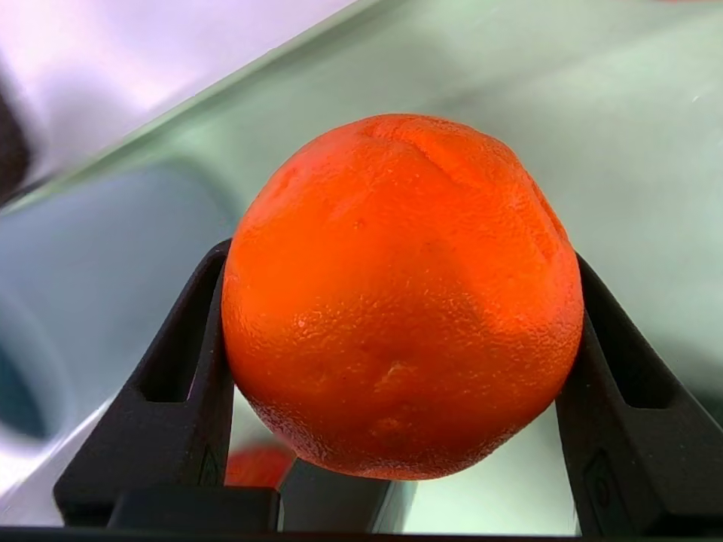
farther from viewpoint the orange @ [401, 294] vs pixel [64, 138]	pixel [64, 138]
distance the orange @ [401, 294] to pixel [690, 214] (inches)	5.0
depth at pixel [200, 182] (inches)	7.6
direct distance pixel [286, 274]–pixel [200, 182] (inches)	5.0
